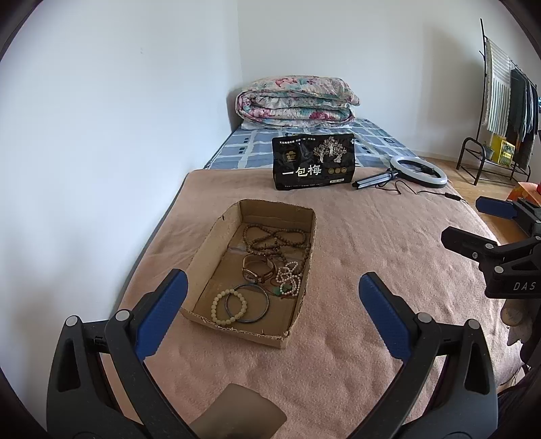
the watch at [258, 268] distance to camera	0.36m
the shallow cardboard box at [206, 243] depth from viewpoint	0.35m
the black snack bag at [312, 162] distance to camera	0.55m
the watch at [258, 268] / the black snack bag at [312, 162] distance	0.34m
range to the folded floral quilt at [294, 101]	1.09m
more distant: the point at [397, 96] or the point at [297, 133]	the point at [397, 96]
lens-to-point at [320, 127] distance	1.17m
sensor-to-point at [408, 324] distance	0.06m
